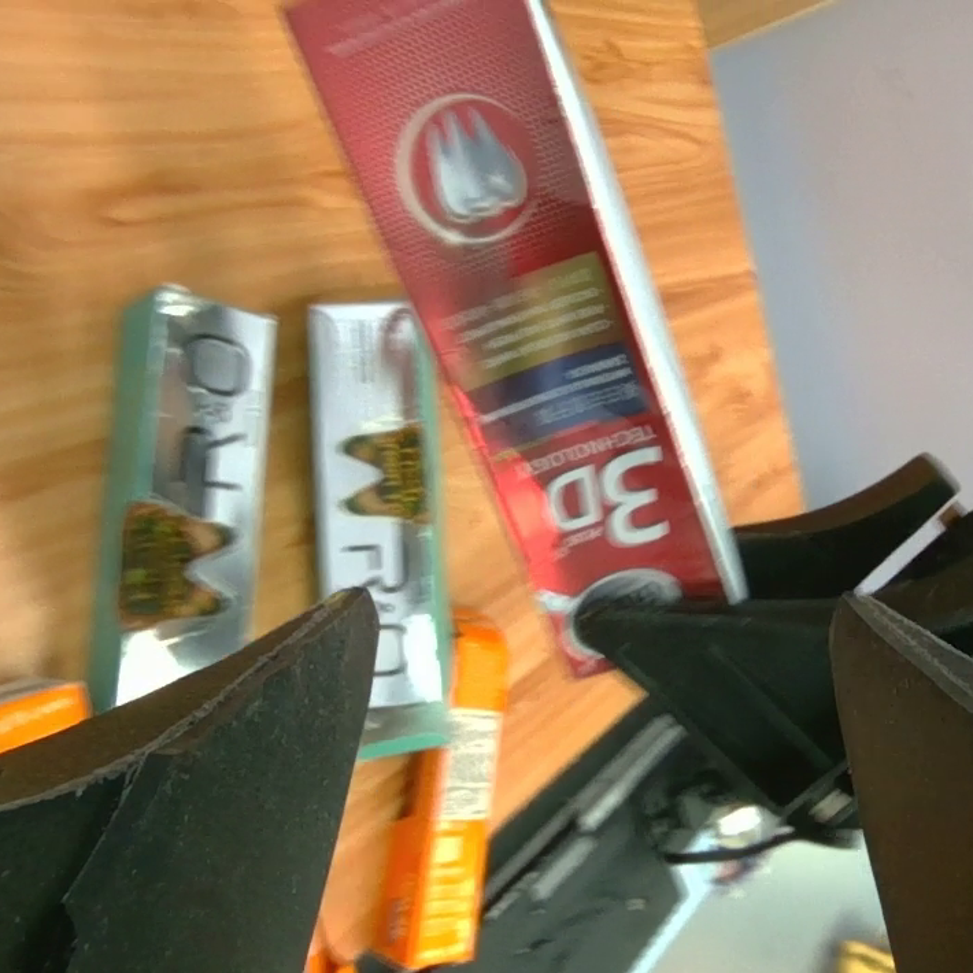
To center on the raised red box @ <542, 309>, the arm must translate left.
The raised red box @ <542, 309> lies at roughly 0.225 m from the camera.
